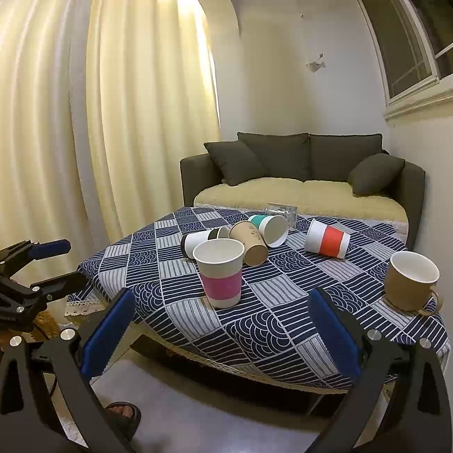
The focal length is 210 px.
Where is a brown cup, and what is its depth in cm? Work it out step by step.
Pixel: (244, 231)
Opposite edges: (237, 222), (261, 263)
Span in the image = sqrt((261 - 237)^2 + (263 - 222)^2) = 48 px
True span: about 10.2 cm
Depth = focal length * true span / span in the image = 210 * 10.2 / 48 = 44.6 cm
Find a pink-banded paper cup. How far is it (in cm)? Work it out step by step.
Pixel: (215, 250)
Opposite edges: (219, 238), (219, 307)
Span in the image = 307 - 238 = 69 px
True span: about 10.7 cm
Depth = focal length * true span / span in the image = 210 * 10.7 / 69 = 32.6 cm
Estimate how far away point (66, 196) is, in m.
0.745
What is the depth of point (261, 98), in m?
1.430
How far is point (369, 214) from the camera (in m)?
0.758
